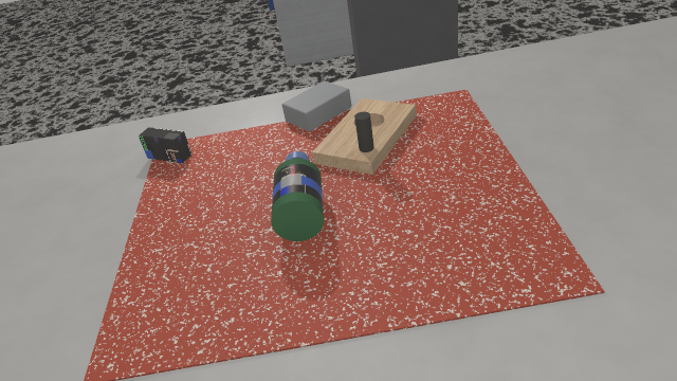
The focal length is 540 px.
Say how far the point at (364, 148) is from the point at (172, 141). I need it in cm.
25.9

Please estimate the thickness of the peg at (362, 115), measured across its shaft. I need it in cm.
1.9

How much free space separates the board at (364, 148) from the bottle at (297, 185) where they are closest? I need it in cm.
2.9

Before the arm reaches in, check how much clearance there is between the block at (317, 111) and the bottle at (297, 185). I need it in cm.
11.3

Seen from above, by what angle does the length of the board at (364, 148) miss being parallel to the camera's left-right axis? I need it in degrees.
62

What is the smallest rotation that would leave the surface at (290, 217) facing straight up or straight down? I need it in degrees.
90

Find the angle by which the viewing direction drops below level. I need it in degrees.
36

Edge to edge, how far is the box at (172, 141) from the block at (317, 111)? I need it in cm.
14.2

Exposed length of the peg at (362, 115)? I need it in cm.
4.7

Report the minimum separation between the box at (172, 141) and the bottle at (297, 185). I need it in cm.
17.0

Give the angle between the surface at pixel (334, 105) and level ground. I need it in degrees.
89

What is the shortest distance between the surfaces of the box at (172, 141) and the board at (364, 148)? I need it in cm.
18.4

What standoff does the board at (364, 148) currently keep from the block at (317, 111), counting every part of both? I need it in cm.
1.9

